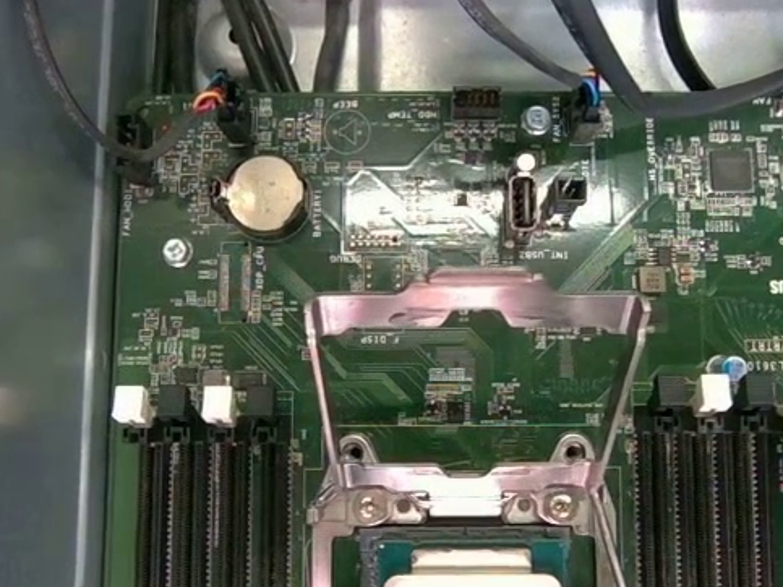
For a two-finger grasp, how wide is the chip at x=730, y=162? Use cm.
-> 1.1 centimeters
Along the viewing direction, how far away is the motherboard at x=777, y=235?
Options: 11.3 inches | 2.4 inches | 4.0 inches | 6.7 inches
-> 6.7 inches
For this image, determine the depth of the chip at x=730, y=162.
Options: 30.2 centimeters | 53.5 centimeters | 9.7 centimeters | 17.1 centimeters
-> 17.1 centimeters
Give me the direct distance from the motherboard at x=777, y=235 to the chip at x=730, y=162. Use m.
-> 0.023 meters
